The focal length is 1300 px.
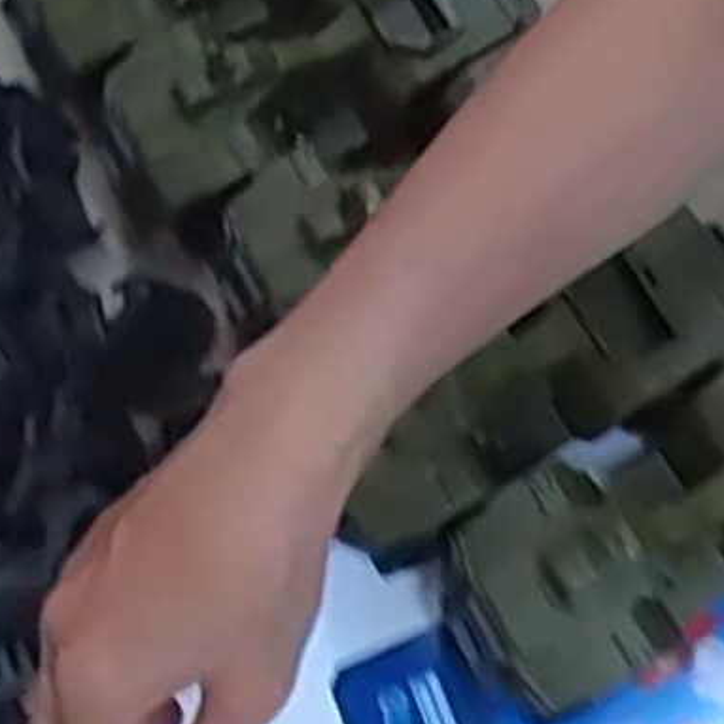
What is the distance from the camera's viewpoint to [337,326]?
350 mm

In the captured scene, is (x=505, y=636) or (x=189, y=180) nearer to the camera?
(x=505, y=636)

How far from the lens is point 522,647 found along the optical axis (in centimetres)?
45.2

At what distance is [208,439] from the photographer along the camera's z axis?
353mm

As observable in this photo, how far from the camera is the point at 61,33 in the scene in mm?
539

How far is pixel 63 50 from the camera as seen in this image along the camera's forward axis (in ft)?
1.76

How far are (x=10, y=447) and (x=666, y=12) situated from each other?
0.30 m

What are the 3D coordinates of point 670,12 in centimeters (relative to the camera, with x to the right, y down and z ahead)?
(8.9, -10.1, 36.5)

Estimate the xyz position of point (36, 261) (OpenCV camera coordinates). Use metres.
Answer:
(-0.132, -0.041, 0.540)

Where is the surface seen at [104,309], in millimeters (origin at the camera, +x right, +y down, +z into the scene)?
(-109, -23, 565)

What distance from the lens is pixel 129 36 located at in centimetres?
53.8

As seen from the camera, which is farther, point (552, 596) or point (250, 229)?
point (250, 229)

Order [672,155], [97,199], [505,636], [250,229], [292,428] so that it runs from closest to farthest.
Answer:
[292,428], [672,155], [505,636], [250,229], [97,199]

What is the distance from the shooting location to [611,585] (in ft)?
1.47

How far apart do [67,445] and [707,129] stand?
26.2 centimetres

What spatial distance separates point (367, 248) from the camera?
36.5 cm

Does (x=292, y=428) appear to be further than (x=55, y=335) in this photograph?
No

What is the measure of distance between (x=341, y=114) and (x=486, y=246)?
0.690 feet

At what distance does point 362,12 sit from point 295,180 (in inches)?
3.05

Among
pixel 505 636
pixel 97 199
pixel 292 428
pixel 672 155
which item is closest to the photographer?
pixel 292 428

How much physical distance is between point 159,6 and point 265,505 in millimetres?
282

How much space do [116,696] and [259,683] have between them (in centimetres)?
3.7

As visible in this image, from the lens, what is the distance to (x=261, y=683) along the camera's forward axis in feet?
1.18
